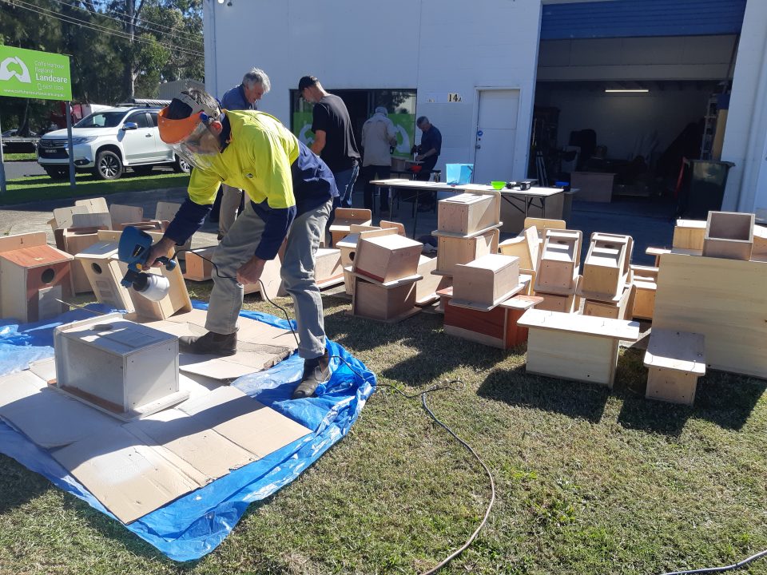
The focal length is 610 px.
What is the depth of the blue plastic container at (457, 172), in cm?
810.9
